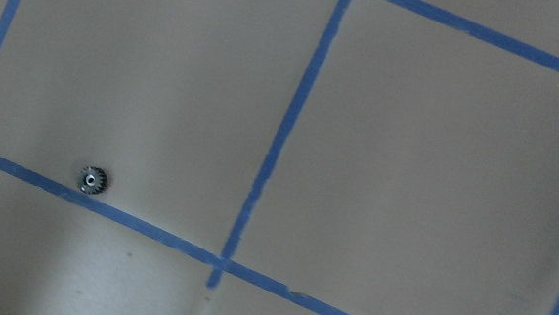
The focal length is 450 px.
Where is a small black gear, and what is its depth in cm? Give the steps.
Location: (93, 177)
Opposite edges: (77, 180), (107, 180)
Size in the image = 107 - 77 = 30 px
Actual size ≈ 2.4 cm
Distance from the camera = focal length · actual size / size in the image = 450 · 2.4 / 30 = 36.0 cm
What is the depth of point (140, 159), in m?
0.361
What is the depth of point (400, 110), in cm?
34.5
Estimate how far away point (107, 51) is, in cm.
36.2
